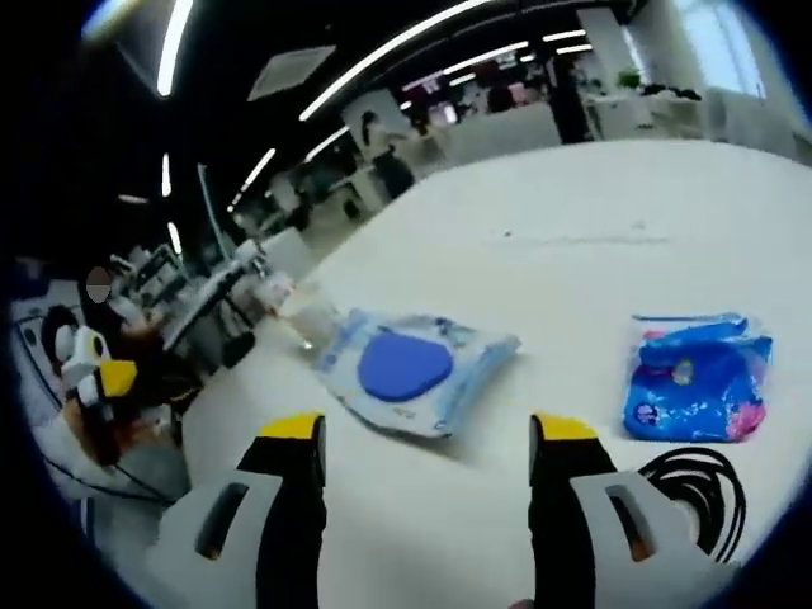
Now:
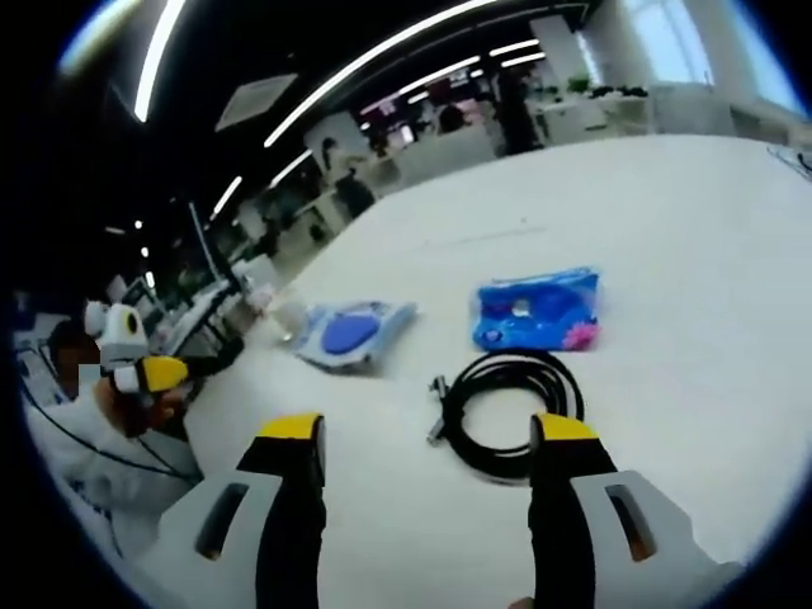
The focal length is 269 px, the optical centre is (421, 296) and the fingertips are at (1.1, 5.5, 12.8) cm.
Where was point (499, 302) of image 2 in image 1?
[662, 363]
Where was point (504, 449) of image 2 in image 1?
out of view
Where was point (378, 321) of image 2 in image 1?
[453, 356]
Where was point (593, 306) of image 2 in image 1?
[760, 380]
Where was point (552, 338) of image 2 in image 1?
[715, 423]
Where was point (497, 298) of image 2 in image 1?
[662, 357]
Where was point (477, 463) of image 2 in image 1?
out of view
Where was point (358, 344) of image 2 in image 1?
[421, 392]
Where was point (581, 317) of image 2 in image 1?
[745, 394]
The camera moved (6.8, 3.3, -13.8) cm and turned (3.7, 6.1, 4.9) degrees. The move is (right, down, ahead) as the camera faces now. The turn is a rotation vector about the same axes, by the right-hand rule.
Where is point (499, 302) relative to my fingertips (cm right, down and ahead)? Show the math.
In image 1: (662, 363)
Lens distortion: too large to triangulate
Estimated depth ≈ 27.3 cm
Right of the camera ≈ 8.1 cm
Down from the camera ≈ 0.6 cm
Offset = (right, down, depth) − fingertips = (8.1, 0.6, 27.3) − (1.1, 5.5, 12.8) = (7.0, -4.9, 14.5) cm
Between the fingers? no
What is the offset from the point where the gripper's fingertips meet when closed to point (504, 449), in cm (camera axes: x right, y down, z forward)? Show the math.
In image 1: out of view, so can't triangulate
Estimated depth ≈ 16.4 cm
Right of the camera ≈ 6.0 cm
Down from the camera ≈ 11.0 cm
Offset = (right, down, depth) − fingertips = (6.0, 11.0, 16.4) − (1.1, 5.5, 12.8) = (4.9, 5.5, 3.6) cm
Between the fingers? no
